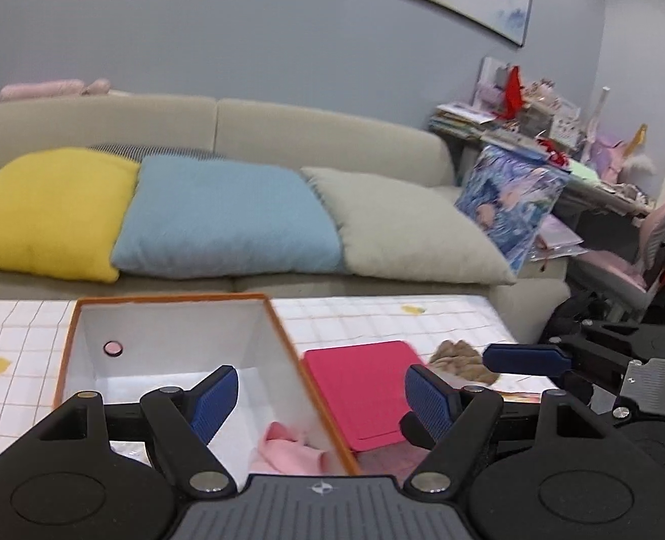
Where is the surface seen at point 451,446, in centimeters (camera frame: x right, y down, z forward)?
(2.5, 3.7, 7.0)

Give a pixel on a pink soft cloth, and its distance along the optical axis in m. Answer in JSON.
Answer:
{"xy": [287, 453], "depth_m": 0.308}

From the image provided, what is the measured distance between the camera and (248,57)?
4.023ft

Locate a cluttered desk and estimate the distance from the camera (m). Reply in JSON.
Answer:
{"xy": [548, 147], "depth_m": 1.223}

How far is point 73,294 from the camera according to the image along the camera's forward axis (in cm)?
50.4

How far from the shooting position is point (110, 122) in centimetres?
101.8

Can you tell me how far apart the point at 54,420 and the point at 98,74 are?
1477mm

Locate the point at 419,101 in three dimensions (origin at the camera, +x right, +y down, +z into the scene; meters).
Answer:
(0.391, -0.758, 1.539)

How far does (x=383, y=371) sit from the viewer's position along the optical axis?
332mm

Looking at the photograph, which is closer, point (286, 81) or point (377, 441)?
point (377, 441)

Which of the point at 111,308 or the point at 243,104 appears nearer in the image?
the point at 111,308

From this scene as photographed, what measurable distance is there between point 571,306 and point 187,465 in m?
1.186

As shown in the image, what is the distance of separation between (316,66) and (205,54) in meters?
0.434

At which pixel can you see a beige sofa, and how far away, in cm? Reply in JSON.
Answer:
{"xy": [320, 137], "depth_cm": 129.7}

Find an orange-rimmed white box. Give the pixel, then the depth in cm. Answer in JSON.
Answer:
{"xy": [179, 344], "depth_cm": 39.6}

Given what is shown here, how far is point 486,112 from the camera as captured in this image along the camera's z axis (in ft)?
4.825

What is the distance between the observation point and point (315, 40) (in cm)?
127.5

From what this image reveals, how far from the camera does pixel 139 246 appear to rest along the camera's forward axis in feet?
1.793

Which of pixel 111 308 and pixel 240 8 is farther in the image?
pixel 240 8

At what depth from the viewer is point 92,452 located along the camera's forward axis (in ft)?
0.190

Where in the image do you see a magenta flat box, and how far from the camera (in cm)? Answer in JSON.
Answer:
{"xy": [361, 395], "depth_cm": 29.9}
